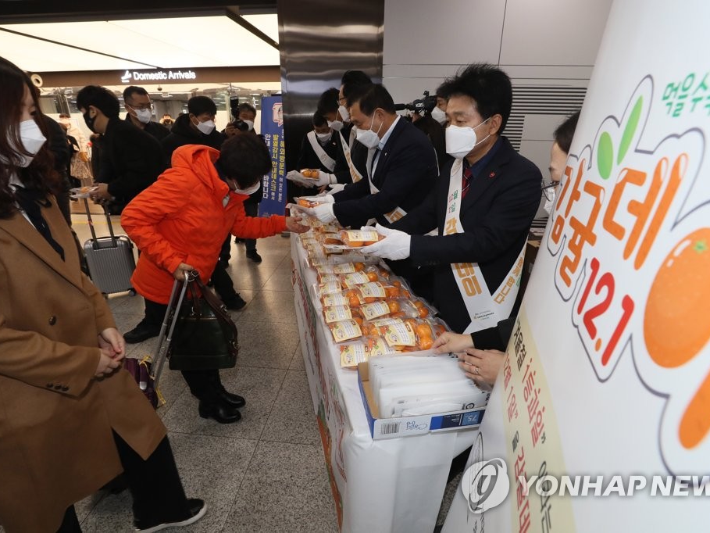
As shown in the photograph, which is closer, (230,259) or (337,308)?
(337,308)

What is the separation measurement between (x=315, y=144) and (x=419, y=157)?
8.51 ft

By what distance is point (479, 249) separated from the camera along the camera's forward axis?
1.46m

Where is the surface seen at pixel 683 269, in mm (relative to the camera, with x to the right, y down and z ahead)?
(339, 3, 396)

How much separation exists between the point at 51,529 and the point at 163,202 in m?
1.21

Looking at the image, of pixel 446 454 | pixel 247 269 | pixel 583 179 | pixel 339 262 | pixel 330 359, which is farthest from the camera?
pixel 247 269

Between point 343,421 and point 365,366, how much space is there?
23 cm

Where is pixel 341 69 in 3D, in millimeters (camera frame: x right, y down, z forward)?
(-174, -2561, 4968)

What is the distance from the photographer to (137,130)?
301 centimetres

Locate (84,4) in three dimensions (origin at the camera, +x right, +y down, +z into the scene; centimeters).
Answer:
(-354, -343, 498)

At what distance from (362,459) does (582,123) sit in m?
0.93

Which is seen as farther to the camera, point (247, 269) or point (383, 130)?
point (247, 269)

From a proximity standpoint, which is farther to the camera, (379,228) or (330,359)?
(379,228)

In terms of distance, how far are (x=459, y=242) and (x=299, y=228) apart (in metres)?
1.15

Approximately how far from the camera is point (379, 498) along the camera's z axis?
109 centimetres

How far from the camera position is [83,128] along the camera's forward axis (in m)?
8.55

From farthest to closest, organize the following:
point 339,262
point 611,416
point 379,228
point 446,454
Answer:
point 339,262
point 379,228
point 446,454
point 611,416

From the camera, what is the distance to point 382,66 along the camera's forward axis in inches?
174

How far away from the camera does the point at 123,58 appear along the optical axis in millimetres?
8792

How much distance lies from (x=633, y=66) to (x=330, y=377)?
1.23m

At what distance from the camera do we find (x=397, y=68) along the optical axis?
173 inches

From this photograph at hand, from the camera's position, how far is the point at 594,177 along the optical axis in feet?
2.01

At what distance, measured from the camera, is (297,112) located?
516cm
